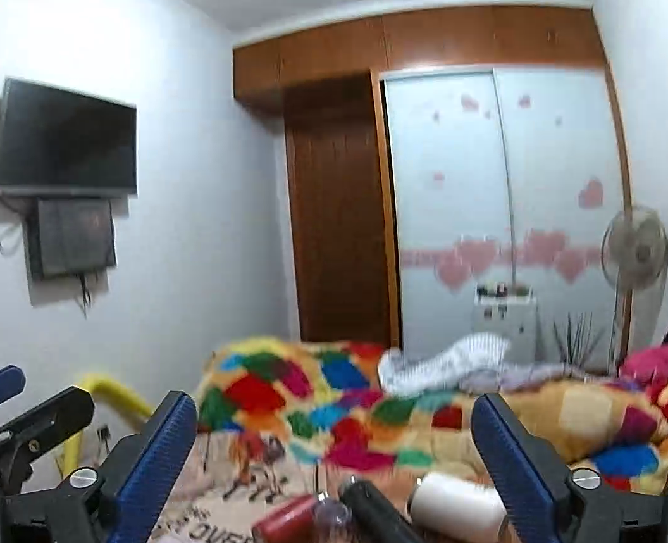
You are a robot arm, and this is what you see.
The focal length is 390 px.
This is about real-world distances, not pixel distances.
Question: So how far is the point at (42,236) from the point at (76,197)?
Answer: ~25.1 cm

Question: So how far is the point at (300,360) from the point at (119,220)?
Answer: ~109.0 cm

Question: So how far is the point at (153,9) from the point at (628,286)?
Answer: ~293.0 cm

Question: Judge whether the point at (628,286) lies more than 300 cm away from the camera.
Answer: No

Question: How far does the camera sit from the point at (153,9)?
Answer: ~169.9 cm

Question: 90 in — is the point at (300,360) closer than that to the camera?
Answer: Yes

